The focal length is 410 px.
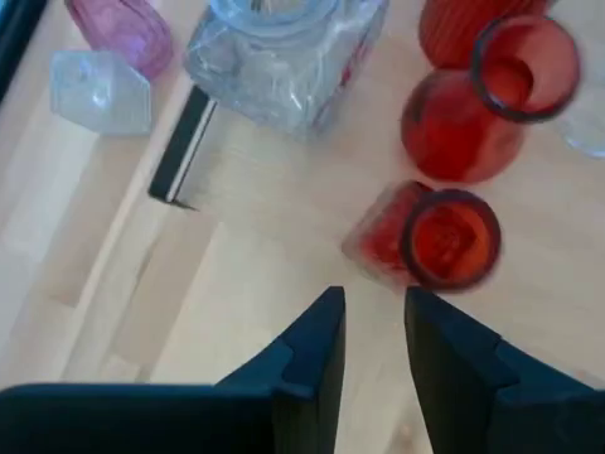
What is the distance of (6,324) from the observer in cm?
41.2

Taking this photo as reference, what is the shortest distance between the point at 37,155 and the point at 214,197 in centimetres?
26.5

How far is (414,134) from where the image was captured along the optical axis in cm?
21.6

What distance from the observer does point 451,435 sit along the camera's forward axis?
71 millimetres

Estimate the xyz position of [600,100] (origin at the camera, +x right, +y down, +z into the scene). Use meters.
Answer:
(0.190, -0.081, 0.244)

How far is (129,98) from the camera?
36.9 centimetres

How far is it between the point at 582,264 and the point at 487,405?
0.235 meters

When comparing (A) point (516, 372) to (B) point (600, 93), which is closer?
(A) point (516, 372)

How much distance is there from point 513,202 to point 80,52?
34.5 centimetres

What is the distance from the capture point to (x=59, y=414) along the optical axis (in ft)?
0.120

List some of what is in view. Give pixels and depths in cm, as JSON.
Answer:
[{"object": "red vase", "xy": [440, 240], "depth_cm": 13.7}]

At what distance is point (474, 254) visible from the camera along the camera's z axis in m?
0.134

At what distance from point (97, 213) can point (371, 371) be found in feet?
1.002

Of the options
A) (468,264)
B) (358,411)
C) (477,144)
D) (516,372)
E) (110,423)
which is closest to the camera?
(110,423)

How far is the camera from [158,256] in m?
0.405

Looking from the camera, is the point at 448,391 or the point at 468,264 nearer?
the point at 448,391

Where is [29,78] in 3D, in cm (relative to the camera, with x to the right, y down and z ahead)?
(-26.5, -14.5, 41.9)

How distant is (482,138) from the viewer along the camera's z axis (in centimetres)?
18.7
